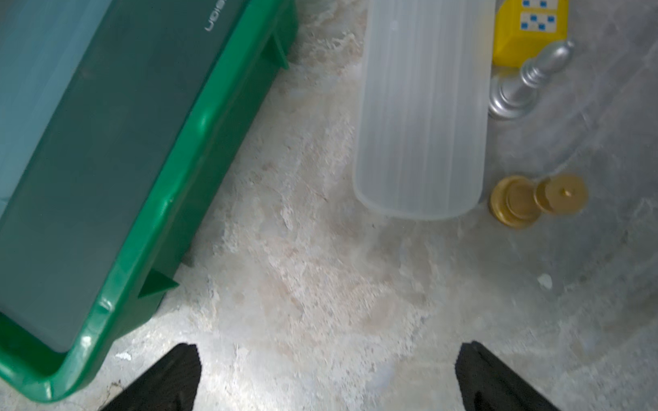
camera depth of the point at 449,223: 18 cm
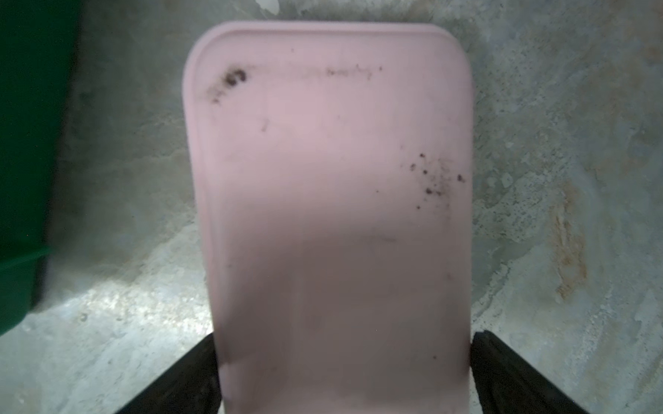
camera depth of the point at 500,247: 12 cm
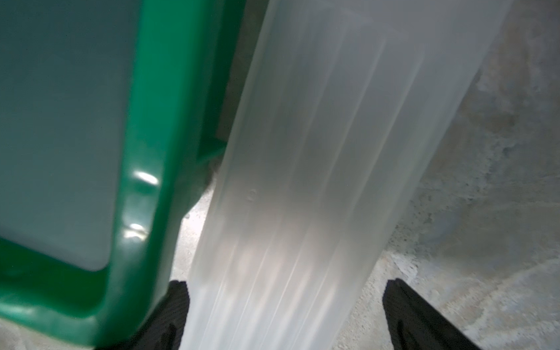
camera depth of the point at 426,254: 12 cm
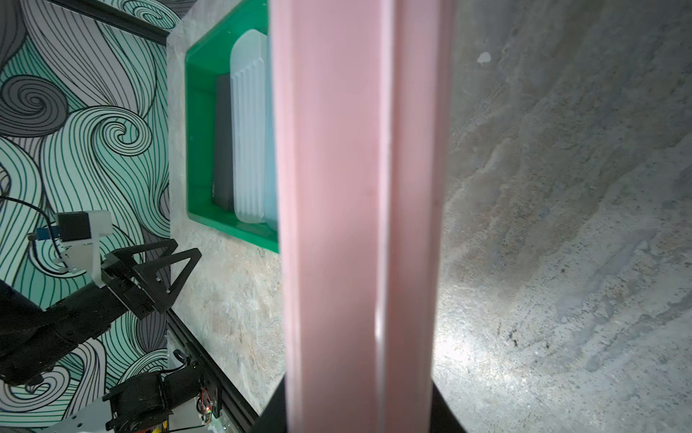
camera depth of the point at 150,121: 69 cm
